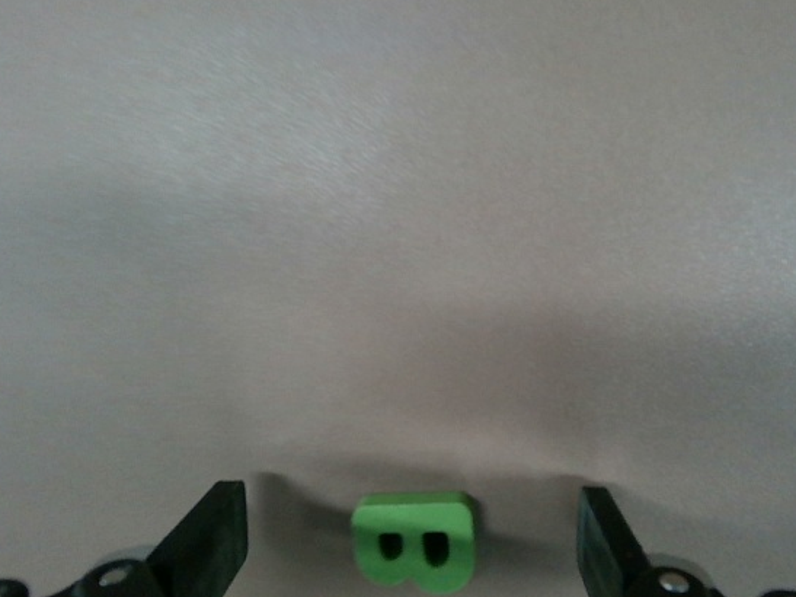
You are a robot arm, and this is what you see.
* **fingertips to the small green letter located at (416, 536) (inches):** 0.7
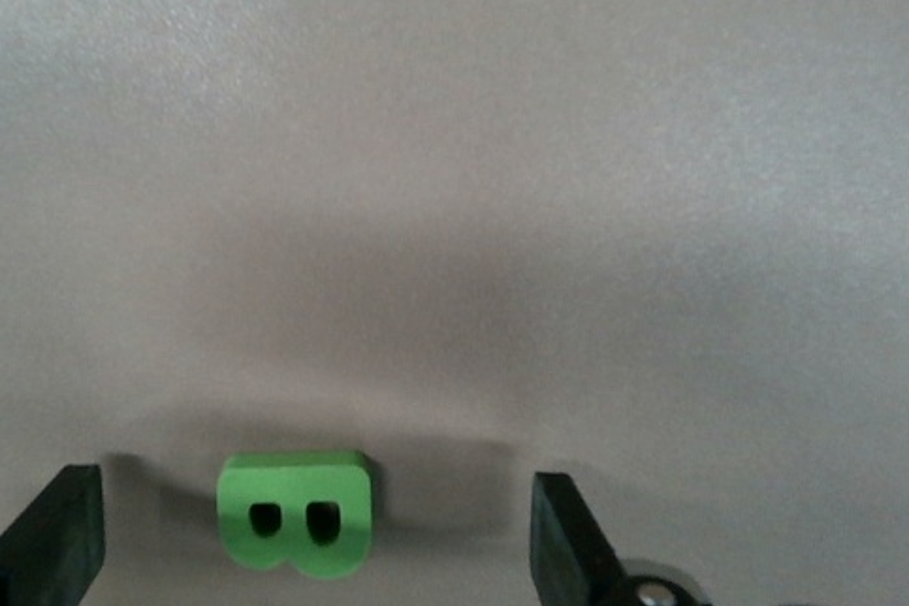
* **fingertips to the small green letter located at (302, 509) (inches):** 0.8
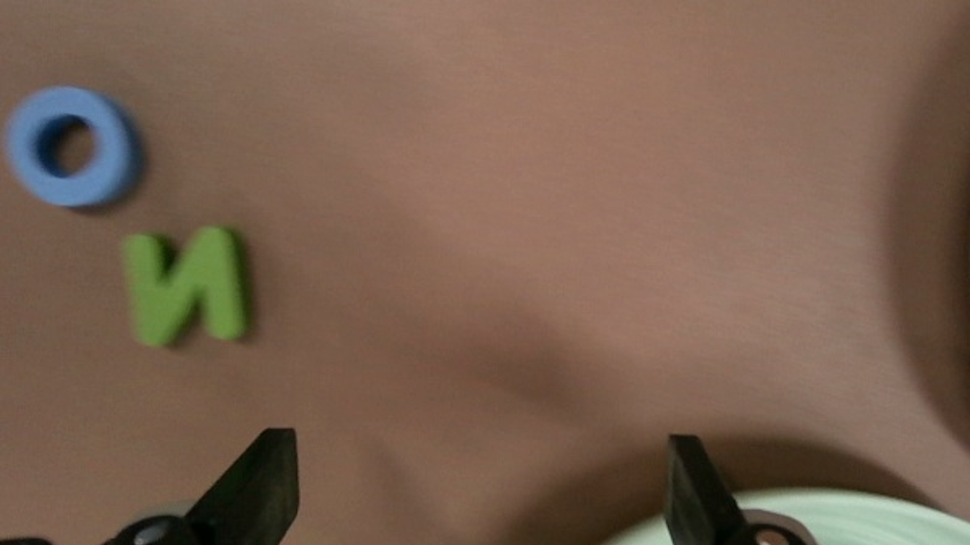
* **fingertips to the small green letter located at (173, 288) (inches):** 3.9
